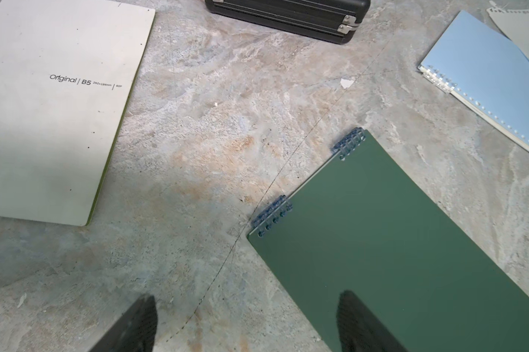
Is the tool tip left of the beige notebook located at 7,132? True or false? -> false
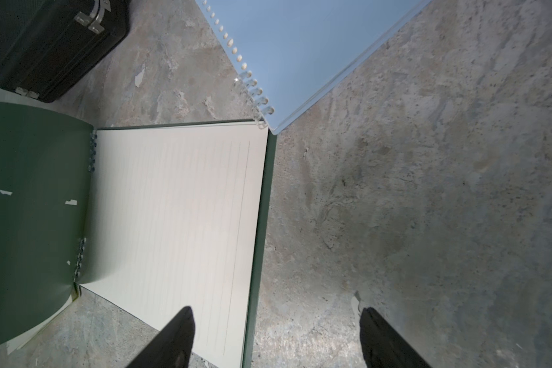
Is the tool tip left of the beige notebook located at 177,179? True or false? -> false
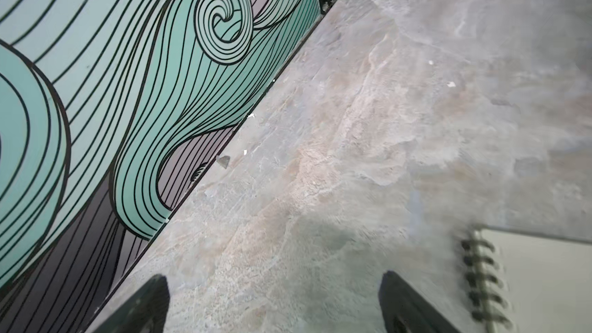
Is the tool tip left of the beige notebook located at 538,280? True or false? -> true
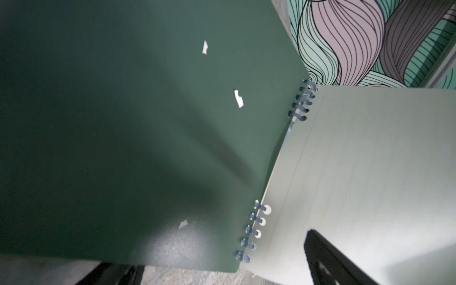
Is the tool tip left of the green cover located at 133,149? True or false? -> false
